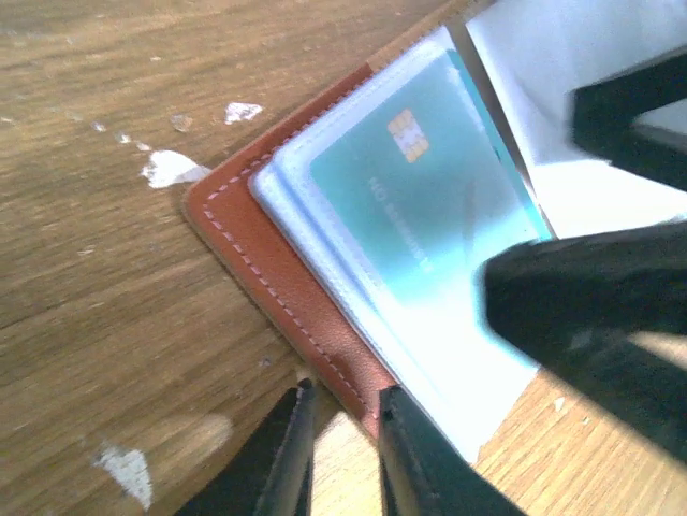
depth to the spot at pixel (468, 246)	11.0 cm.
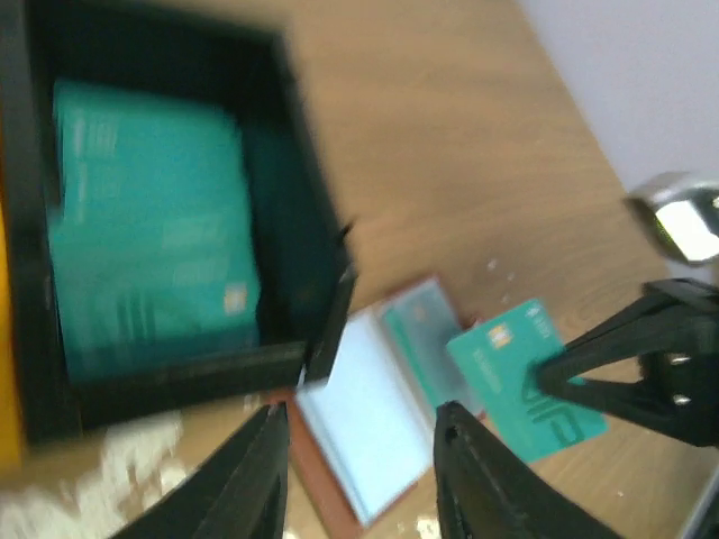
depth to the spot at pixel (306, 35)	35.8 cm.
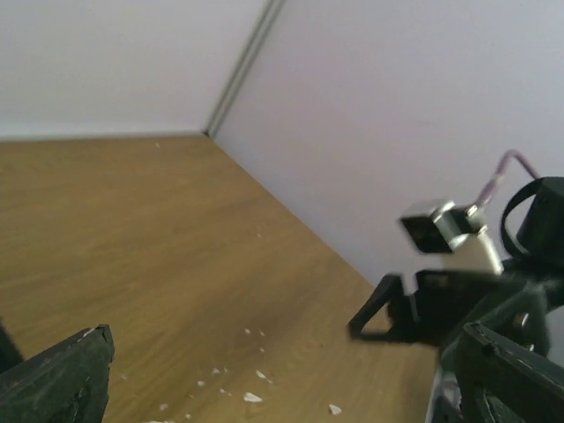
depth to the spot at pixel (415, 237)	31.1 cm.
